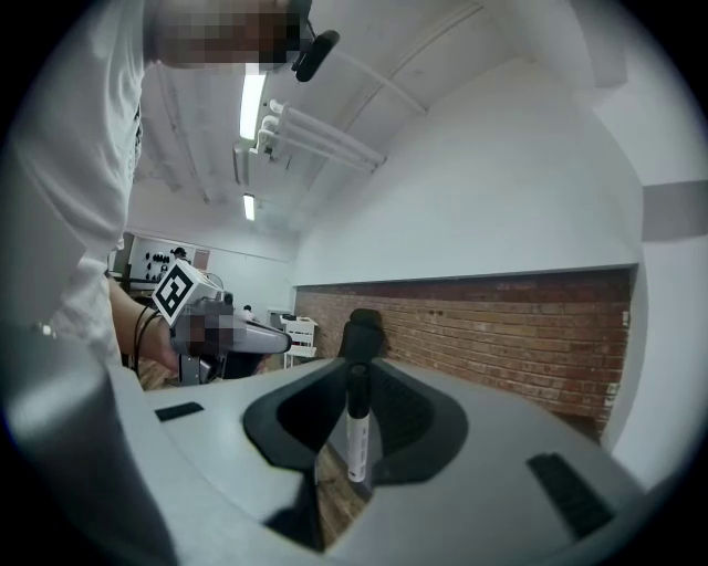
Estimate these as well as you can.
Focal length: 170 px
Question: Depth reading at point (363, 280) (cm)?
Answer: Approx. 167 centimeters

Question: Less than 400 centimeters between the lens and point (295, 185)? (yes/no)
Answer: Yes

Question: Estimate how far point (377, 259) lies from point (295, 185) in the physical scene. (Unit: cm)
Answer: Approx. 246 centimeters

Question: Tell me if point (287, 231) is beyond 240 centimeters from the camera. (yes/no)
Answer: Yes

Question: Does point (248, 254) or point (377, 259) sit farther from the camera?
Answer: Point (248, 254)

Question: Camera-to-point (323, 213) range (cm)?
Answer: Approx. 332 centimeters

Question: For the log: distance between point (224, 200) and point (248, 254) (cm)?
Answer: Approx. 175 centimeters

